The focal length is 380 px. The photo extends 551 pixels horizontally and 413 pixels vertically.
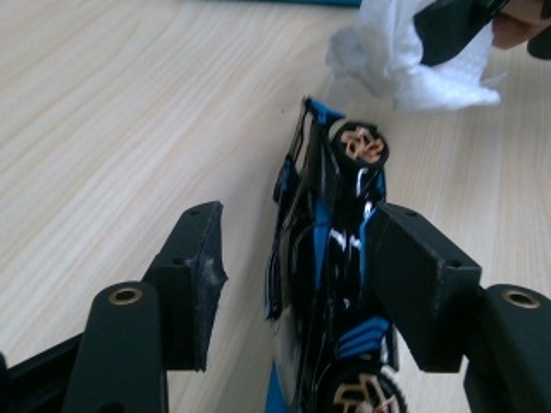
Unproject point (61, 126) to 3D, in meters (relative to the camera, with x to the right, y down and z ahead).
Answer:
(-0.123, -0.046, 0.210)

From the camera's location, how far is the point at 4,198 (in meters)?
0.182

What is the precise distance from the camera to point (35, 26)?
25.3 centimetres

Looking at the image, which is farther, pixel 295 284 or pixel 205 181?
pixel 205 181

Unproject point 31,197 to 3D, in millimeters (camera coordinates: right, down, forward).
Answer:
(-123, -5, 184)

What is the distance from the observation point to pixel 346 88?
258 mm

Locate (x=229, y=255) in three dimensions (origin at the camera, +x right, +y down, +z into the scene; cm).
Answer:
(-2.2, 2.4, 18.1)

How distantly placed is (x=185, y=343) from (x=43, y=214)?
152 mm

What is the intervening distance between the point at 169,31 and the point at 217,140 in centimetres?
11.0

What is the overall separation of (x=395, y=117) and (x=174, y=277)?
21.9 centimetres

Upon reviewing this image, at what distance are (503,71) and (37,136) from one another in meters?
0.328

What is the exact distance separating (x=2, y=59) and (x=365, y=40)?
0.234 meters

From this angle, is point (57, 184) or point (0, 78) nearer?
point (57, 184)

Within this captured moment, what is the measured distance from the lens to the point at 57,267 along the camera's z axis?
167 millimetres

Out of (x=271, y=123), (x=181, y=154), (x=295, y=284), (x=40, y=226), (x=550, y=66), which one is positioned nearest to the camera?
(x=295, y=284)

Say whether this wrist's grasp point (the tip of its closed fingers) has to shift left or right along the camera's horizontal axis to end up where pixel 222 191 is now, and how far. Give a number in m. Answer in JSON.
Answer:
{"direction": "left", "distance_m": 0.035}

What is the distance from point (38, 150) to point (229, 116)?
109mm

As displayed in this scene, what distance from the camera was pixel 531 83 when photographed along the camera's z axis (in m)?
0.288

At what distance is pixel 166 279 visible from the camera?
65mm

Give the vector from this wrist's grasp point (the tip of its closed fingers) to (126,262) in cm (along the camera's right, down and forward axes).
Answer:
(-7.6, 1.9, 5.9)

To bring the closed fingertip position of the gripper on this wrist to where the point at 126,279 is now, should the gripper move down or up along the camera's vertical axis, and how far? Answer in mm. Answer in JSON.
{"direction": "down", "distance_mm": 26}

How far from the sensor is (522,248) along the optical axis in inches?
8.07

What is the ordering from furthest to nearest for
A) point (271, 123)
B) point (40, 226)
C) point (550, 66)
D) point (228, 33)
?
point (550, 66) > point (228, 33) > point (271, 123) > point (40, 226)

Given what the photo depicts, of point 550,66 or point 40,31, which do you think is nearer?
point 40,31

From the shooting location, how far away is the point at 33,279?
0.163 metres

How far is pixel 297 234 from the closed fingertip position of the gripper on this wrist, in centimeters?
0.4

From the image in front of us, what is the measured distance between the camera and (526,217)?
0.217 metres
